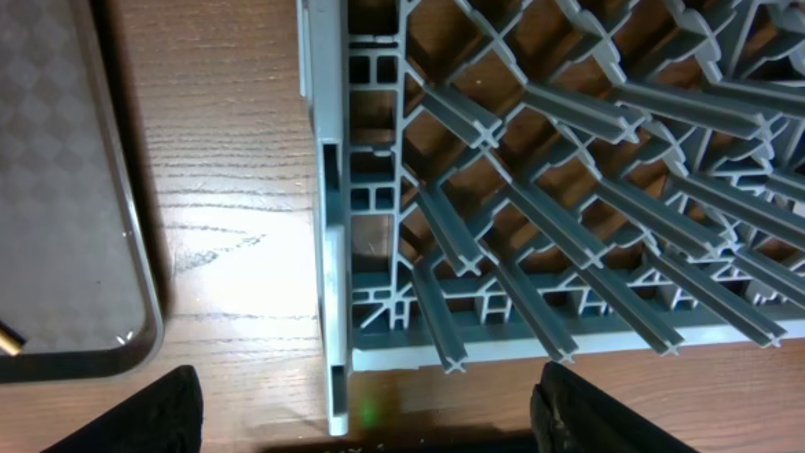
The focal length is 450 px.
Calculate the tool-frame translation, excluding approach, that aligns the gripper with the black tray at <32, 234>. 18.7 centimeters to the left and 3.0 centimeters down
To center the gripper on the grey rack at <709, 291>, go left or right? right
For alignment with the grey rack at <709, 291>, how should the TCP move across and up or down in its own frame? 19.5 centimeters to the right and 5.8 centimeters down
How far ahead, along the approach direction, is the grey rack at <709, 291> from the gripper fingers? 14.4 centimeters
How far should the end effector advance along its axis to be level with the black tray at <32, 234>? 15.7 centimeters
